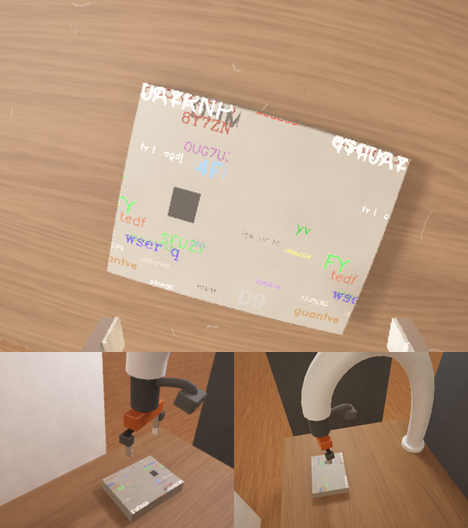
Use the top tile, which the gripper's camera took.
In this image, how far are the gripper's fingertips from the box, in inches?
4.3

